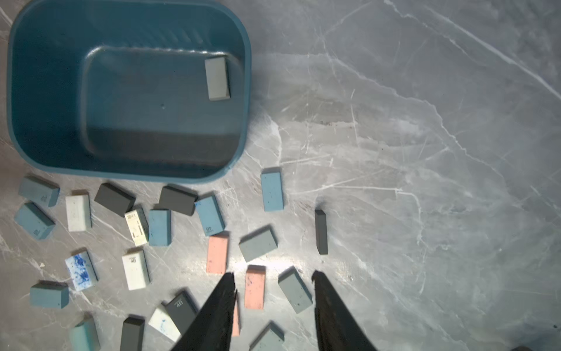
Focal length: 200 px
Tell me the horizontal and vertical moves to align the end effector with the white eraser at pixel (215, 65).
2.9 inches left, 3.5 inches up

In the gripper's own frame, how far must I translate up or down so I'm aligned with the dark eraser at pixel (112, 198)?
2.2 inches down

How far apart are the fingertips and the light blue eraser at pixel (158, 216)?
around 8.6 inches

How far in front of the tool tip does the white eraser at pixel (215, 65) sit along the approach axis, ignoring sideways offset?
around 8.1 inches

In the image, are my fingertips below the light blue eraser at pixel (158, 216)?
yes

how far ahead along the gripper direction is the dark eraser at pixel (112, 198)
around 5.9 inches

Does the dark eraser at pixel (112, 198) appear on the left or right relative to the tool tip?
left

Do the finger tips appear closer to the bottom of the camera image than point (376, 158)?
yes

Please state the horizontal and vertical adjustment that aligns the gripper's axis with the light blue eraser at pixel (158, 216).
5.9 inches left, 2.9 inches down

